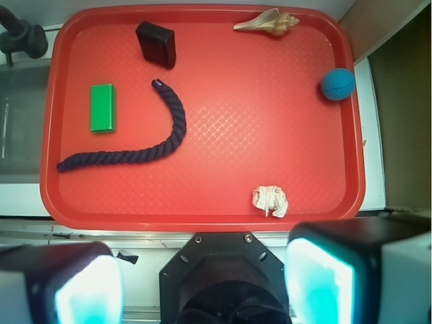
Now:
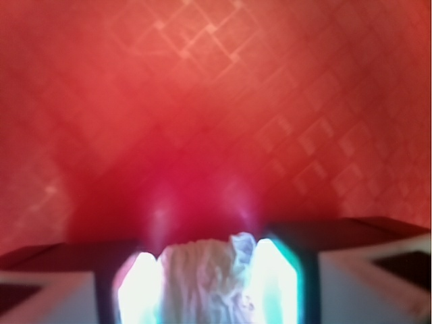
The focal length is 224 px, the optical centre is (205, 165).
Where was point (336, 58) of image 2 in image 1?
[292, 153]
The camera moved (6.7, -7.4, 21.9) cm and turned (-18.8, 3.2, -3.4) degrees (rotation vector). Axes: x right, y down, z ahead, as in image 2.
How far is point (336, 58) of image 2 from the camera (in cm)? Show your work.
In image 1: (292, 153)
Lens distortion: too large to triangulate
Depth ~ 5.4 cm
